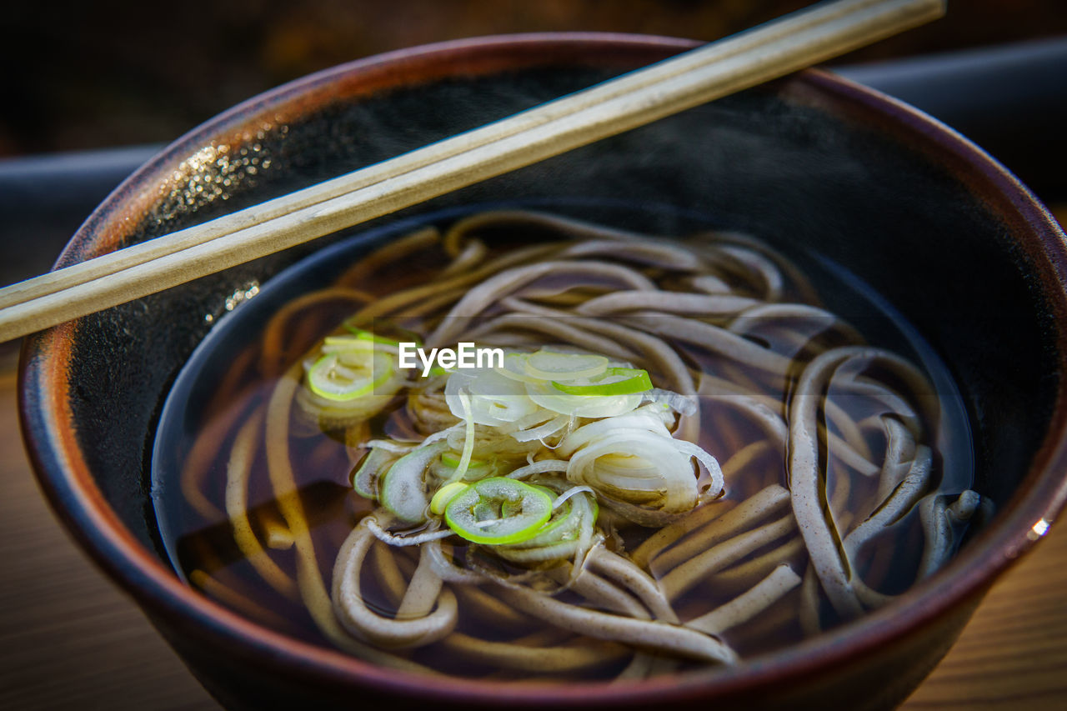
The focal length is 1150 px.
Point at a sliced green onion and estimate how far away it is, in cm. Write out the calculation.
Pixel: (498, 512)
Opposite edges: (445, 516), (551, 508)
Apparent size = √((551 − 445)² + (516 − 508)²) = 106 px
Physical size ≈ 1.7 cm
Depth = focal length × physical size ÷ apparent size = 1150 × 1.7 ÷ 106 = 18.4 cm
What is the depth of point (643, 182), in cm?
25.0
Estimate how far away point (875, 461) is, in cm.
20.1
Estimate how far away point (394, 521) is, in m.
0.190
